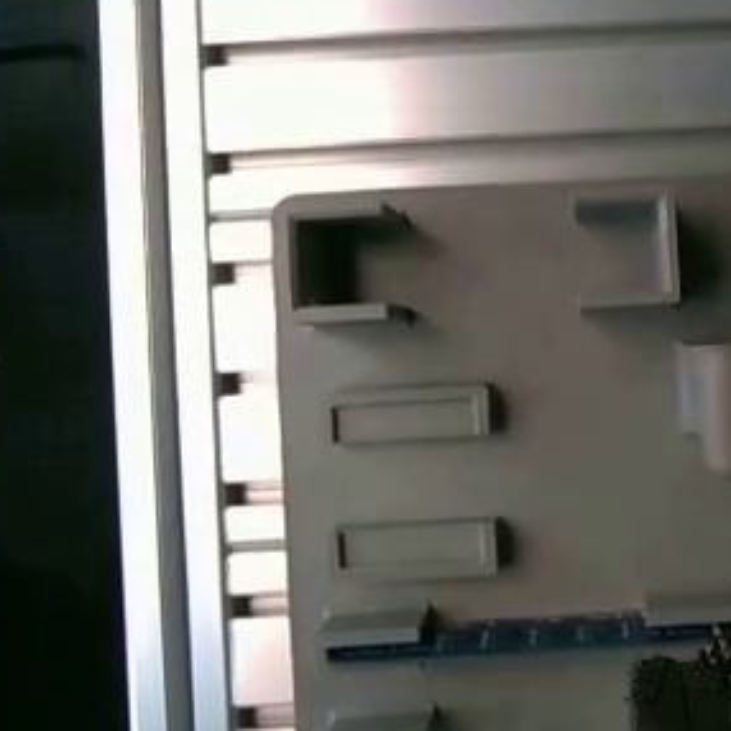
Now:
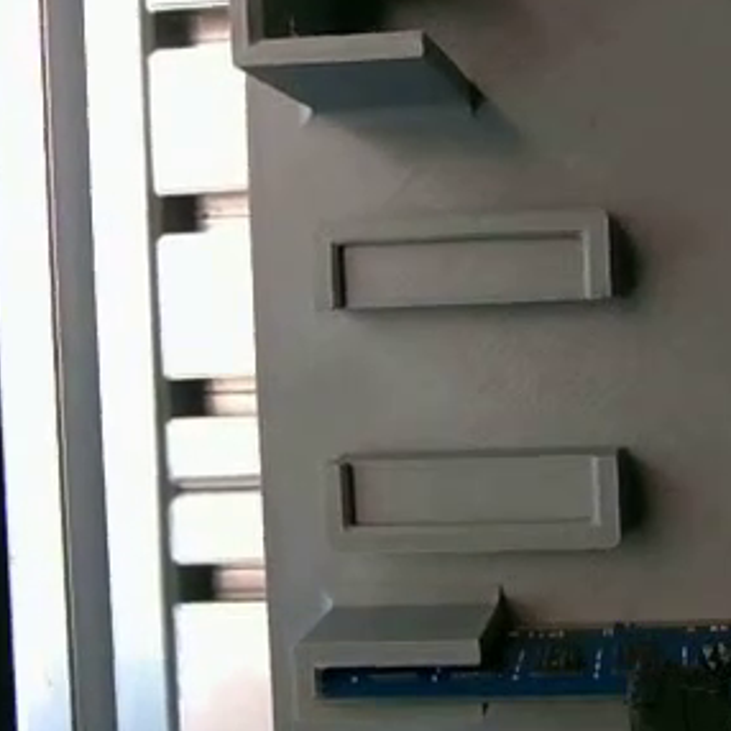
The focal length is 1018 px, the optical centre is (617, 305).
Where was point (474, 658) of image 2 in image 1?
[415, 638]
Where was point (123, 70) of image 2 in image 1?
[197, 302]
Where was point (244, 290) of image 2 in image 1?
[272, 429]
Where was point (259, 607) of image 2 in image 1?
[282, 618]
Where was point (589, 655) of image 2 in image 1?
[479, 636]
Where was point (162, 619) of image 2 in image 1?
[221, 629]
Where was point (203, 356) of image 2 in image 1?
[246, 469]
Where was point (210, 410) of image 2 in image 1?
[249, 501]
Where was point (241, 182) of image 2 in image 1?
[268, 367]
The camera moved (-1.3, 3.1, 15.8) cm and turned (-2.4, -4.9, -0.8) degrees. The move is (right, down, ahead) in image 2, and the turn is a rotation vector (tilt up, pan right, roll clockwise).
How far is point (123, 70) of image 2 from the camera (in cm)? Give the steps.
Match in image 1: (197, 302)
Lens distortion: small
Corrected for the turn = (197, 302) rotated by (2.4, 4.9, 0.8) degrees = (296, 255)
Disparity in y = 255 - 70 = 185 px
Pixels from centre = 255 - 305 = -50 px
Depth = (focal length · move down - pixels from centre · move ahead) / disparity = (1018 · 3.1 - (-50) · 15.8) / 185 = (3155.8 - (-790)) / 185 = 3945.8 / 185 = 21.3 cm
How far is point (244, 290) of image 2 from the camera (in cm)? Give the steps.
Match in image 1: (272, 429)
Lens distortion: small
Corrected for the turn = (272, 429) rotated by (2.4, 4.9, 0.8) degrees = (366, 379)
Disparity in x = 366 - 244 = 122 px
Pixels from centre = 366 - 617 = -251 px
Depth = (focal length · move right - pixels from centre · move ahead) / disparity = (1018 · (-1.3) - (-251) · 15.8) / 122 = (-1323.4 - (-3965.8)) / 122 = 2642.4 / 122 = 21.7 cm
